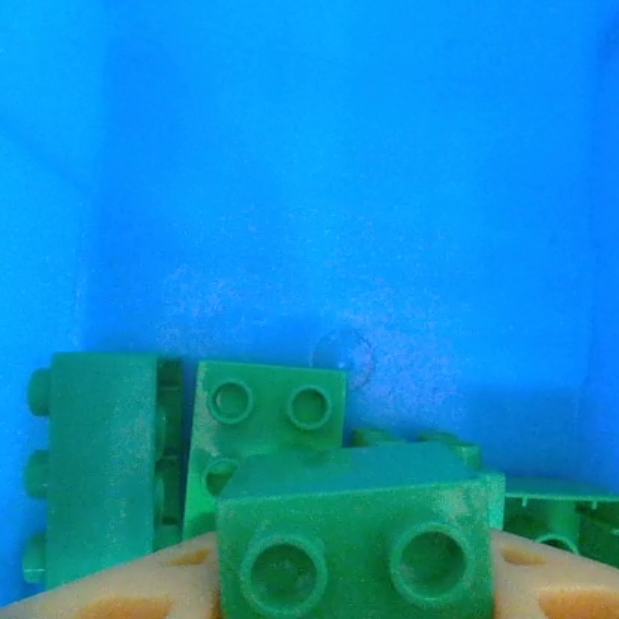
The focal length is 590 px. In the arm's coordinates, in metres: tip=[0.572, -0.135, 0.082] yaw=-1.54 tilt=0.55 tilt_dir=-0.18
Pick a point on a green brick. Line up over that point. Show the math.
Green brick: at (355, 550)
Where the gripper would land: (352, 562)
Gap right in the image: about -0.003 m
Gap up in the image: about 0.008 m
Image right, in the arm's axes = (cos(yaw), sin(yaw)) = (cos(-1.54), sin(-1.54)) = (0.031, -1.000)
Image up, in the arm's axes = (-sin(yaw), cos(yaw)) = (1.000, 0.031)
Move = gap right * image right + gap up * image up = -0.003 * (0.031, -1.000) + 0.008 * (1.000, 0.031) = (0.008, 0.003) m
Target = tip + move = (0.572, -0.135) + (0.008, 0.003) = (0.580, -0.132) m
Length of the move = sqrt(0.008^2 + 0.003^2) = 0.009 m
Lined up before moving (within 0.02 m)? 0.009 < 0.02, so yes
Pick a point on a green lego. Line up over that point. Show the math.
Green lego: at (107, 475)
Where the gripper would land: (352, 562)
Gap right in the image: about -0.044 m
Gap up in the image: about 0.011 m
Image right, in the arm's axes = (cos(yaw), sin(yaw)) = (cos(-1.54), sin(-1.54)) = (0.031, -1.000)
Image up, in the arm's axes = (-sin(yaw), cos(yaw)) = (1.000, 0.031)
Move = gap right * image right + gap up * image up = -0.044 * (0.031, -1.000) + 0.011 * (1.000, 0.031) = (0.010, 0.044) m
Target = tip + move = (0.572, -0.135) + (0.010, 0.044) = (0.582, -0.091) m
Length of the move = sqrt(0.010^2 + 0.044^2) = 0.045 m
Lined up before moving (within 0.02 m)? 0.045 >= 0.02, so no
